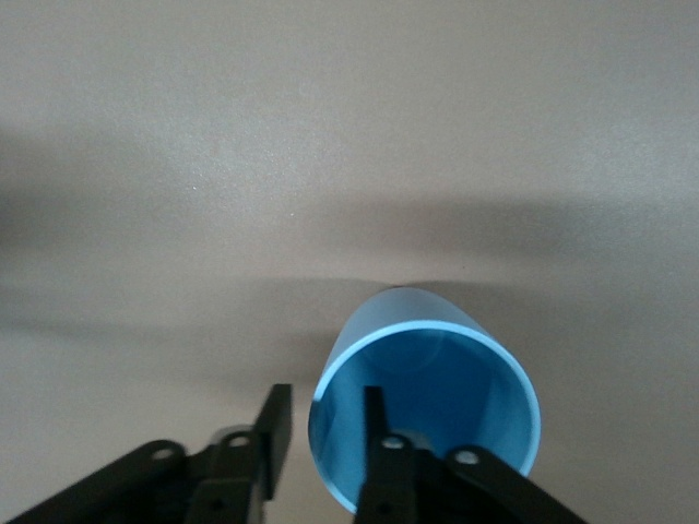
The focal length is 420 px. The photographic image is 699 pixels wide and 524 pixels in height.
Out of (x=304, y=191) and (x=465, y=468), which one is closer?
(x=465, y=468)

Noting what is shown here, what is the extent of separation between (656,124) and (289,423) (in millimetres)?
233

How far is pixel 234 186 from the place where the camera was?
23.2 centimetres

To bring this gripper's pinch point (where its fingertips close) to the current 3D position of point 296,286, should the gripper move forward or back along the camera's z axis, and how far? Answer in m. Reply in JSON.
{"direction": "forward", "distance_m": 0.077}

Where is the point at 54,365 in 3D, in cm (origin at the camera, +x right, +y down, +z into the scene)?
(-18.2, 6.0, 25.6)

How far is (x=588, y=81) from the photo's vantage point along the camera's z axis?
0.707ft

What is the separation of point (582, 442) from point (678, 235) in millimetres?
131

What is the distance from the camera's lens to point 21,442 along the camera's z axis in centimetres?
26.6

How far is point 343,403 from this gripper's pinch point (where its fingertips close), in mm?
24

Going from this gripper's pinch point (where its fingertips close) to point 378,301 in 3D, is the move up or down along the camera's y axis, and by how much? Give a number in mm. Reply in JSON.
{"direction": "up", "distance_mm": 45}

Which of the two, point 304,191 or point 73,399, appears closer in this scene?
point 304,191

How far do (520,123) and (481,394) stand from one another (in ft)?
0.46

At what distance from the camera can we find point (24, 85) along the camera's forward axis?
226mm

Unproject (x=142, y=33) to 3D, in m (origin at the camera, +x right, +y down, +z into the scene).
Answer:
(-0.110, -0.122, 0.219)

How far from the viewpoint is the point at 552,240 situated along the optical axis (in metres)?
0.23

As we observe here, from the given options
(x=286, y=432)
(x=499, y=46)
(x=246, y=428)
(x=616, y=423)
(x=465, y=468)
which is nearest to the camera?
(x=465, y=468)

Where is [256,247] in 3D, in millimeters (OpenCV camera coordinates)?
(-54, -11, 238)

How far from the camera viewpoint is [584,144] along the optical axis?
0.726 feet

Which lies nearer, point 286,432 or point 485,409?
point 286,432

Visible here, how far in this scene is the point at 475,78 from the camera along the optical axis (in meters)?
0.22

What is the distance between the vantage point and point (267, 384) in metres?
0.25

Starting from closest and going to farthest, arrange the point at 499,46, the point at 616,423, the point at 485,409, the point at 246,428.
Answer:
1. the point at 246,428
2. the point at 485,409
3. the point at 499,46
4. the point at 616,423

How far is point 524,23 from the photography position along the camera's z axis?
0.21 metres

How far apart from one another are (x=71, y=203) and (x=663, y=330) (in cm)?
34.3

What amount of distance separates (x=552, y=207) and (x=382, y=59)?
0.12m

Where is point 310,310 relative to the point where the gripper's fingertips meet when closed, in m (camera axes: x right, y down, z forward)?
(-0.014, -0.037, 0.079)
